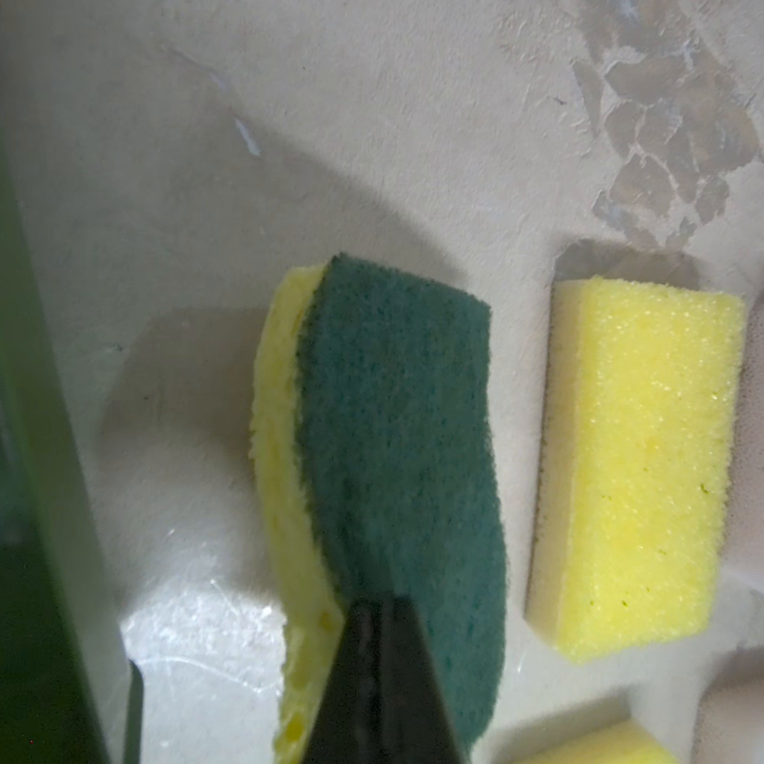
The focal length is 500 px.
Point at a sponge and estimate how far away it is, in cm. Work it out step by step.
Position in the image: (645, 345)
Edges: (616, 650), (651, 284)
Apparent size = sqrt((651 - 616)**2 + (650 - 284)**2) = 368 px
True size ~ 11.3 cm
Depth = focal length * true size / apparent size = 500 * 11.3 / 368 = 15.4 cm
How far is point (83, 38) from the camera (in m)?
0.111
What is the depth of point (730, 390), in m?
0.175
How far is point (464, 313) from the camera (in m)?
0.131
